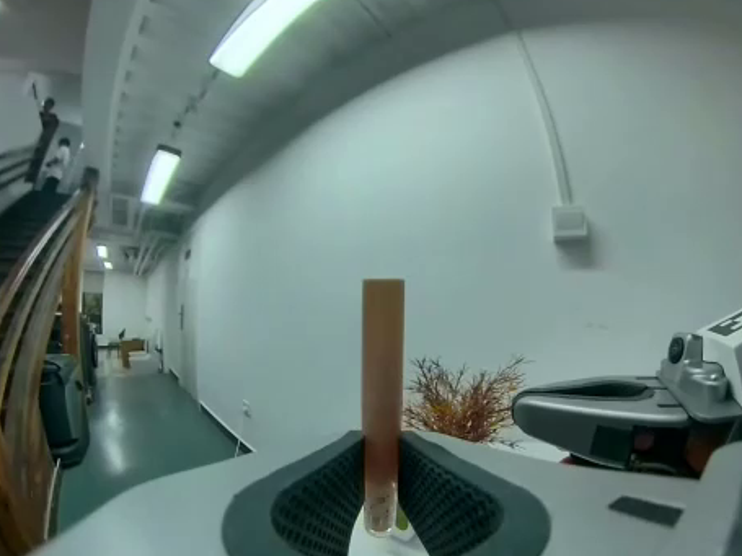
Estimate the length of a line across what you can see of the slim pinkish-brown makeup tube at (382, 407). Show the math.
Actual size ≈ 1.7 cm
Opposite edges: (360, 407), (401, 407)
Apparent size = 401 − 360 = 41 px
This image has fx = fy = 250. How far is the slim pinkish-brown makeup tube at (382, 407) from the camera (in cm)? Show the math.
Depth = focal length × actual size / apparent size = 250 × 1.7 / 41 = 10.4 cm
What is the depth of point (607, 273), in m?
0.49
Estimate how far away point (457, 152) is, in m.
0.73
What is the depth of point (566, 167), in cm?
53.7
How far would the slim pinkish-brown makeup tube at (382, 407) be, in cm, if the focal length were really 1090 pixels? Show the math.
Depth = focal length × actual size / apparent size = 1090 × 1.7 / 41 = 45.2 cm
